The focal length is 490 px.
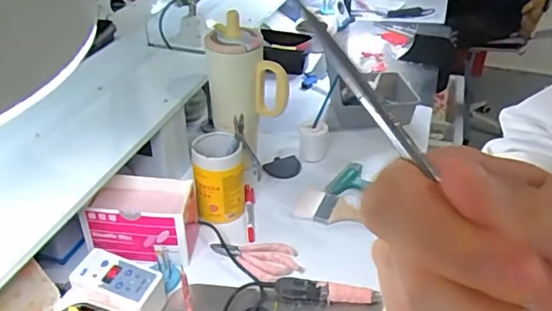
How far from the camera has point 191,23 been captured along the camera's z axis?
1004mm

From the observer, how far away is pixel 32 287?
0.620m

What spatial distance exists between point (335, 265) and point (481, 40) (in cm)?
171.2

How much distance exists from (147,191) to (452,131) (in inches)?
35.29

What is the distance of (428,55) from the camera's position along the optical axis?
4.345 ft

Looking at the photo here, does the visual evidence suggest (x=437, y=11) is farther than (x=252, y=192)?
Yes

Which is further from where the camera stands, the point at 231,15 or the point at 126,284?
the point at 231,15

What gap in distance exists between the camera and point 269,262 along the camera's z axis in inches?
29.45

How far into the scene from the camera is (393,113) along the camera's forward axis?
107.0 cm

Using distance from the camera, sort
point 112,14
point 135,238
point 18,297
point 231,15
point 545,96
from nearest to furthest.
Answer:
point 545,96 → point 18,297 → point 135,238 → point 231,15 → point 112,14

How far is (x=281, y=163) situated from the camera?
0.964 m

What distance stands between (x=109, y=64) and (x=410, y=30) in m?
0.992

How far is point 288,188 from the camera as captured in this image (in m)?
0.908

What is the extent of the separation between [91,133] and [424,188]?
684mm

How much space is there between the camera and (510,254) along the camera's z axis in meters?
0.117

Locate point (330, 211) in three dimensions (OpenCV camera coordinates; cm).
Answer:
(9.3, 9.6, 84.1)

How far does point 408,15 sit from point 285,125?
0.820 meters

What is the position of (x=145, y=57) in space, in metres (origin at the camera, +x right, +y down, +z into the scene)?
(-0.249, -0.186, 0.938)

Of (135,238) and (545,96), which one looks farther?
(135,238)

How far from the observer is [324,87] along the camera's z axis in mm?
1241

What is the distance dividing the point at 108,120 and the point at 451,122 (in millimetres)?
955

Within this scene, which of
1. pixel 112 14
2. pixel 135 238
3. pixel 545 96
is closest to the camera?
pixel 545 96

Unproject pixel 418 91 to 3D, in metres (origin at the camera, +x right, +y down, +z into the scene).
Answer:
(0.350, -0.157, 1.210)
